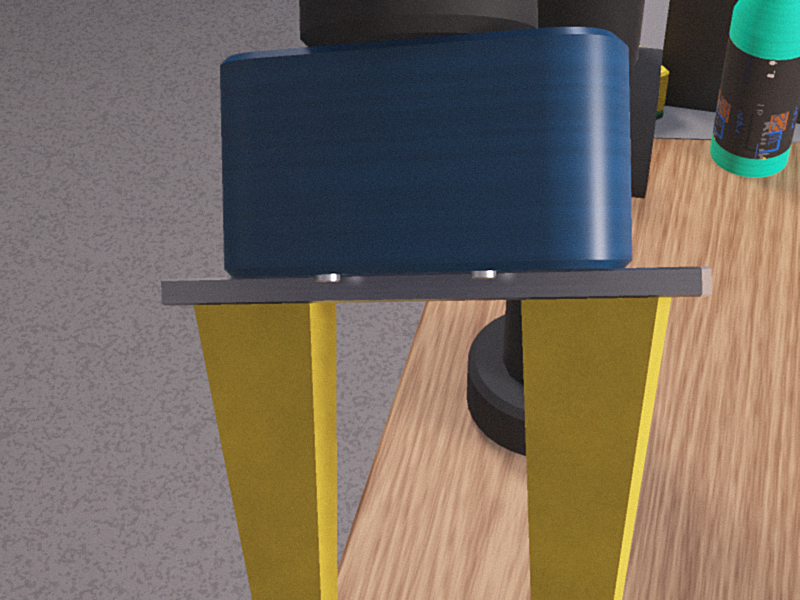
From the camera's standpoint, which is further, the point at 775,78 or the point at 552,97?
the point at 775,78

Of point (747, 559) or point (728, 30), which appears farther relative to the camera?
point (728, 30)

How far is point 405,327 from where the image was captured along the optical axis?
1.78 m

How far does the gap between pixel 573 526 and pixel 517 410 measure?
466 millimetres

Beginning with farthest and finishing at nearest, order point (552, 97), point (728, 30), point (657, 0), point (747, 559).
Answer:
point (657, 0) → point (728, 30) → point (747, 559) → point (552, 97)

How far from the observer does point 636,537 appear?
29.30 inches

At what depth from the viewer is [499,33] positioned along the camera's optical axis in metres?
0.29

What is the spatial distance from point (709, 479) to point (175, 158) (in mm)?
1370

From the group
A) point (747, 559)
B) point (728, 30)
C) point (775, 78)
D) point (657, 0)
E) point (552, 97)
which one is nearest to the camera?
point (552, 97)

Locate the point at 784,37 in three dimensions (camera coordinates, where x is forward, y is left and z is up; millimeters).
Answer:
(882, -231, 158)

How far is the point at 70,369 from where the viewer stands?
173.0cm

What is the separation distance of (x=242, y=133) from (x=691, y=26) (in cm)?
71.0

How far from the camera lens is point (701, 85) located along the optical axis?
99.5 centimetres

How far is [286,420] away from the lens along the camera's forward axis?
31.8 centimetres

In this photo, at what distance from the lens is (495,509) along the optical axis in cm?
75.8

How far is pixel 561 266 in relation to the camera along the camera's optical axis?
0.942 ft

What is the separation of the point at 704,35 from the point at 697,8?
21 mm

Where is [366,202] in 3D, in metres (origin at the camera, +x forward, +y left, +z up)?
(0.299, 0.007, 0.020)

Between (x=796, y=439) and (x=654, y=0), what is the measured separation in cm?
44.2

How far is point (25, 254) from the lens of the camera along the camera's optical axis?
1.88m

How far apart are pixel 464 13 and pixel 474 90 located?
0.01 metres

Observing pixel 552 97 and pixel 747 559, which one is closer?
pixel 552 97

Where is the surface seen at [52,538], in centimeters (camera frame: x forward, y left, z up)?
(154.9, 36.7, -25.2)
